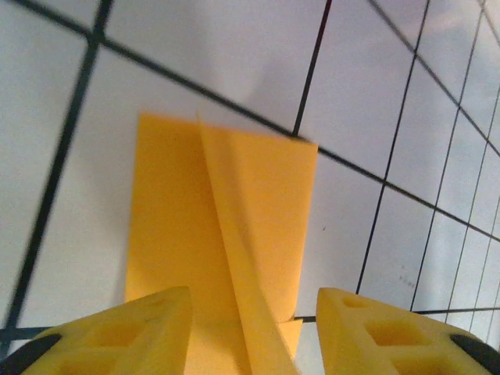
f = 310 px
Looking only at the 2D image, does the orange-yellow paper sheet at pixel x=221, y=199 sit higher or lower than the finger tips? higher
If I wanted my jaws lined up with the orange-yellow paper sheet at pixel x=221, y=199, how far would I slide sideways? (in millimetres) 14 to the left
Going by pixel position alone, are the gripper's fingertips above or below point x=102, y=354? above
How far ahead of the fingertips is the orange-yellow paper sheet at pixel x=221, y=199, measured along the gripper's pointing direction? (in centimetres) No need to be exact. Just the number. 5
